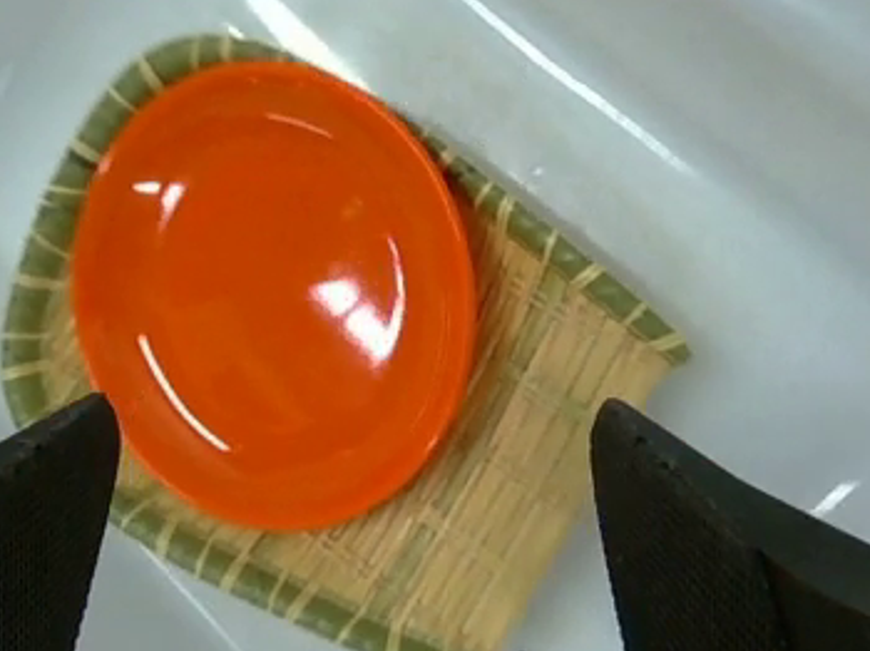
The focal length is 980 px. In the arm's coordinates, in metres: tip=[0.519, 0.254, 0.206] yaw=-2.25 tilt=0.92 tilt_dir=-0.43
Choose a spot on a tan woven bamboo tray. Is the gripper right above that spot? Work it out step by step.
Tan woven bamboo tray: at (421, 585)
Where the gripper would land: (527, 361)
Offset right in the image ≈ -0.033 m
Offset up in the image ≈ -0.072 m
Image right, in the arm's axes = (cos(yaw), sin(yaw)) = (cos(-2.25), sin(-2.25)) = (-0.628, -0.778)
Image up, in the arm's axes = (-sin(yaw), cos(yaw)) = (0.778, -0.628)
Move = offset right * image right + offset up * image up = -0.033 * (-0.628, -0.778) + (-0.072) * (0.778, -0.628) = (-0.035, 0.071) m
Goal = tip + move = (0.519, 0.254) + (-0.035, 0.071) = (0.484, 0.325) m
Distance to move = sqrt((-0.035)^2 + 0.071^2) = 0.079 m
Lined up (within 0.02 m)? 0.079 >= 0.02, so no
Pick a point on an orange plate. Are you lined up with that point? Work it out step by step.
Orange plate: at (277, 311)
Where the gripper would land: (527, 361)
Offset right in the image ≈ -0.081 m
Offset up in the image ≈ 0.014 m
Image right, in the arm's axes = (cos(yaw), sin(yaw)) = (cos(-2.25), sin(-2.25)) = (-0.628, -0.778)
Image up, in the arm's axes = (-sin(yaw), cos(yaw)) = (0.778, -0.628)
Move = offset right * image right + offset up * image up = -0.081 * (-0.628, -0.778) + 0.014 * (0.778, -0.628) = (0.062, 0.054) m
Goal = tip + move = (0.519, 0.254) + (0.062, 0.054) = (0.581, 0.308) m
Distance to move = sqrt(0.062^2 + 0.054^2) = 0.082 m
Lined up (within 0.02 m)? 0.082 >= 0.02, so no
